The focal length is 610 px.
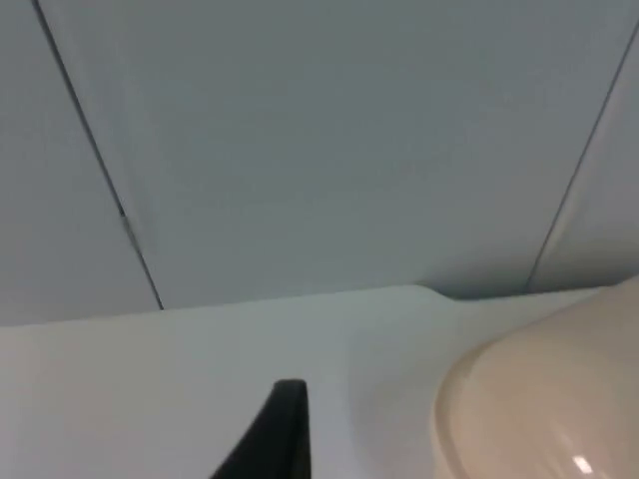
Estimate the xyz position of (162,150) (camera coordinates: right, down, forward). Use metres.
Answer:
(-0.120, -0.075, 0.457)

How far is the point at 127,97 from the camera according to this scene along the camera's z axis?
41.6cm

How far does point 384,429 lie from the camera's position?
552 mm

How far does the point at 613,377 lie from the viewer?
0.326 meters

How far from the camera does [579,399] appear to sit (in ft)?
1.074

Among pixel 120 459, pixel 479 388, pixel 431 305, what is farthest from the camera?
pixel 431 305

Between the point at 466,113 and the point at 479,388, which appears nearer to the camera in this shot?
the point at 479,388

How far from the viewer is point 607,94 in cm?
48.8

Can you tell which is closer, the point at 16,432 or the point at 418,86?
the point at 418,86

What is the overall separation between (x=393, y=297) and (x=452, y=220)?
0.372ft

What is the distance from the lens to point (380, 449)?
541 millimetres

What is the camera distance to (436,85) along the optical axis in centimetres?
44.6

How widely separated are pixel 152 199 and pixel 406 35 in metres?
0.236

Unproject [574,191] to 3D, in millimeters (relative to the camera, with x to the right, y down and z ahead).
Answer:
(234, -56, 576)

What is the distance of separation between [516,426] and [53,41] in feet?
1.179

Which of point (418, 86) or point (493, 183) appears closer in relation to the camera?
point (418, 86)

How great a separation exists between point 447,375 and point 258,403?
209mm

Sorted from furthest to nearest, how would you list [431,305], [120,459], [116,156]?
1. [431,305]
2. [120,459]
3. [116,156]

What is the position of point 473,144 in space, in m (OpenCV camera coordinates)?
(0.123, -0.087, 0.501)

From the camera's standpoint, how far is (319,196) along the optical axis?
52.2 centimetres

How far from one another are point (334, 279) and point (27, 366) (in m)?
0.309

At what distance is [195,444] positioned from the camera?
545 mm

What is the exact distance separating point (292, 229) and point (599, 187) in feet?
0.948
